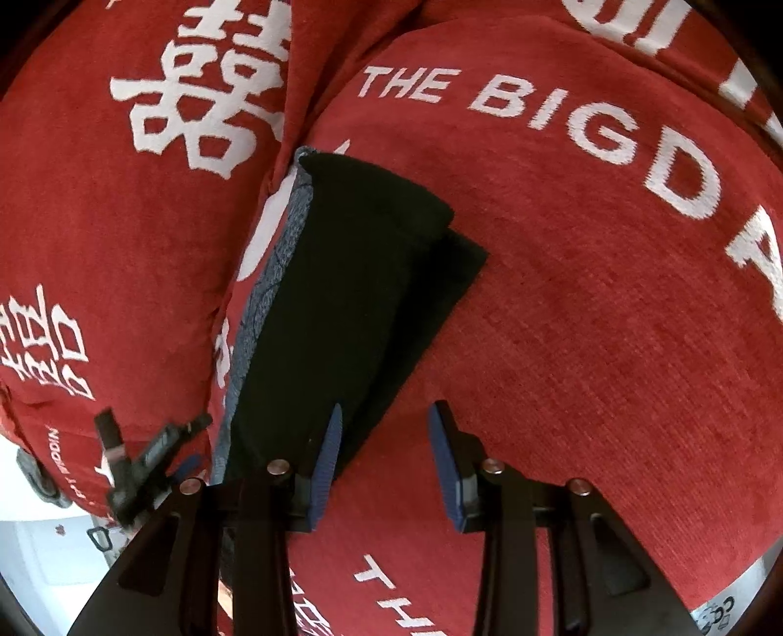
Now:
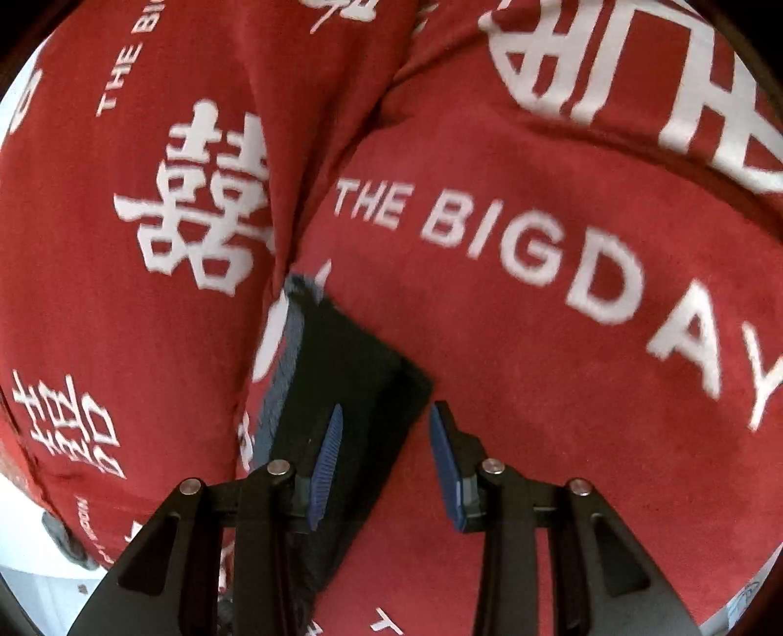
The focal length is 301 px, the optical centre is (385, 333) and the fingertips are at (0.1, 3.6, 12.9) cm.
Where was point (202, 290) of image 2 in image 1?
[194, 170]
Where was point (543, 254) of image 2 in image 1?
[616, 138]
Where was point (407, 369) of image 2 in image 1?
[452, 237]
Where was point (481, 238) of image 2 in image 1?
[545, 115]
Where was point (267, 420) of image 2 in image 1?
[252, 318]
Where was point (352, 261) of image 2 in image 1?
[381, 132]
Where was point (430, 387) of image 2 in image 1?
[479, 263]
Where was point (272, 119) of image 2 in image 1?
[303, 5]
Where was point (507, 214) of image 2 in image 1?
[575, 98]
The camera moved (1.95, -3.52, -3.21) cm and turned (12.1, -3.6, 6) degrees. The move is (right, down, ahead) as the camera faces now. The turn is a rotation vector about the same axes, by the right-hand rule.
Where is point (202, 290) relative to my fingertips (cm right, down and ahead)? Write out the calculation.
Same point in image 1: (194, 170)
Lens distortion: too large to triangulate
Estimated depth ≈ 26.2 cm
Right of the camera ≈ -18.4 cm
Down from the camera ≈ -4.4 cm
Offset = (right, down, depth) - fingertips = (-18.4, -4.4, 26.2) - (0.1, 3.6, 12.9) = (-18.5, -8.0, 13.3) cm
Is that point where the fingertips would close? no
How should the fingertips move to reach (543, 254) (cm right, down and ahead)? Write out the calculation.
Same point in image 1: (616, 138)
Lens distortion: too large to triangulate
Estimated depth ≈ 11.3 cm
Right of the camera ≈ 6.8 cm
Down from the camera ≈ -3.4 cm
Offset = (right, down, depth) - fingertips = (6.8, -3.4, 11.3) - (0.1, 3.6, 12.9) = (6.7, -7.0, -1.6) cm
Is that point where the fingertips would close? no
